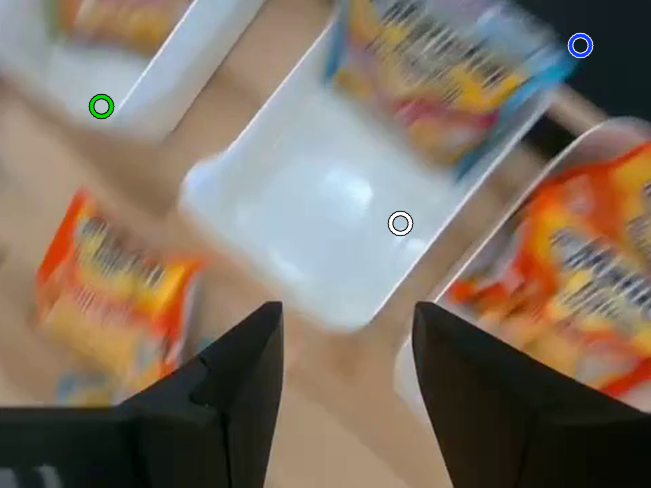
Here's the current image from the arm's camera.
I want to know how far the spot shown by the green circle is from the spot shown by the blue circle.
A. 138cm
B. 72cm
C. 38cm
C
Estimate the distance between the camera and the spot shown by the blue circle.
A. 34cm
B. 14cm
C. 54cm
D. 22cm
A
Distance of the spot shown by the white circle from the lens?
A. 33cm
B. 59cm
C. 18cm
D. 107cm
A
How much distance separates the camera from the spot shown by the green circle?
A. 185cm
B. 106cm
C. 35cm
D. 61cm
C
